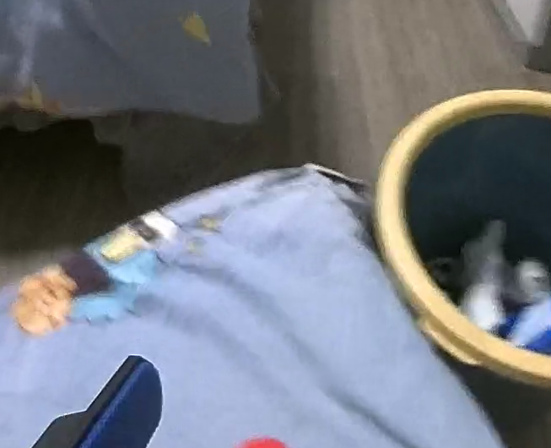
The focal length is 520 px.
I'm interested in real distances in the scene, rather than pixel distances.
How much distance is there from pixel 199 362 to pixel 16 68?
401mm

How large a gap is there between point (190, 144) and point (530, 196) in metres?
0.428

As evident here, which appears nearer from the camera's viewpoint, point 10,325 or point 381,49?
point 10,325

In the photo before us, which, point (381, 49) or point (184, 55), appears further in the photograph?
point (381, 49)

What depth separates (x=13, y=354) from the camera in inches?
13.47

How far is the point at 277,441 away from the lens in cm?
28.8

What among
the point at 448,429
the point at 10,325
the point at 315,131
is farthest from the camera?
the point at 315,131

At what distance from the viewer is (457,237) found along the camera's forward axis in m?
0.502

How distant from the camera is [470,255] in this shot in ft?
1.627

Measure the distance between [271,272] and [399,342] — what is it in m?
0.097

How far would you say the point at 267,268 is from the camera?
1.154 feet

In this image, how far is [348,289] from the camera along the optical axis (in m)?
0.336

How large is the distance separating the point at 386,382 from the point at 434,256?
23.9cm

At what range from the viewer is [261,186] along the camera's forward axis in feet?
1.308

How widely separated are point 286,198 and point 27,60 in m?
0.342

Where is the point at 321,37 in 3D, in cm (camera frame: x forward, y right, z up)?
(92.5, 7.9, 34.7)

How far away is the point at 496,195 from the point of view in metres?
0.471

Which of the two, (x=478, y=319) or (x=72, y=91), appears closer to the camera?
(x=478, y=319)

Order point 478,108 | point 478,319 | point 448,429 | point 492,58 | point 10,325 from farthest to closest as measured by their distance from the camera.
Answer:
1. point 492,58
2. point 478,319
3. point 478,108
4. point 10,325
5. point 448,429

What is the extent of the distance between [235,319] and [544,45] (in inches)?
29.88

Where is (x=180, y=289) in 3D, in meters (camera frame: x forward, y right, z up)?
(0.352, -0.066, -0.044)

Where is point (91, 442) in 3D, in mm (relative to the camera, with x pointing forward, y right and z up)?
(83, -34, -38)

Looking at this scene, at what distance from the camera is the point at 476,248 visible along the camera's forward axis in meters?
0.495
